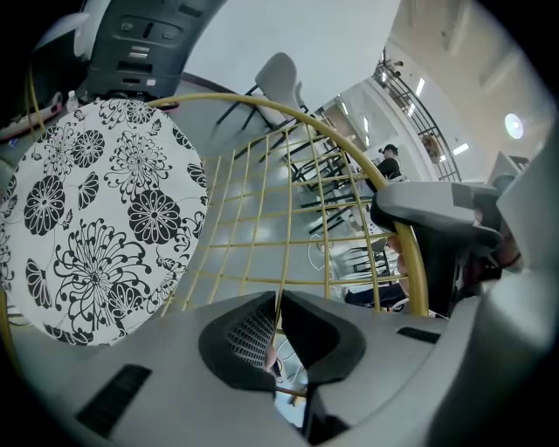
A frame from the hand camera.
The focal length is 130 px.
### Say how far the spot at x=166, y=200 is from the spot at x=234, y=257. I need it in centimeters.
It comes to 68.5cm.

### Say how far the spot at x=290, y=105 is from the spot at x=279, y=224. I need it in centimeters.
It comes to 99.6cm.

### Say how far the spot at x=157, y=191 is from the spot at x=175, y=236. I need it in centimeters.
It comes to 8.0cm.

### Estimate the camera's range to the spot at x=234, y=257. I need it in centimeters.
Roughly 80.0cm from the viewpoint.

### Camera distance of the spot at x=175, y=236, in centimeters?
Roughly 16.9cm.

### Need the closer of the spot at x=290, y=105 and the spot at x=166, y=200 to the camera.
Closer: the spot at x=166, y=200

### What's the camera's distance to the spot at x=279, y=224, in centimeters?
Looks like 125.7cm.

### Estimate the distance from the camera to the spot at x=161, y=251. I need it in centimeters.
Roughly 14.9cm from the viewpoint.

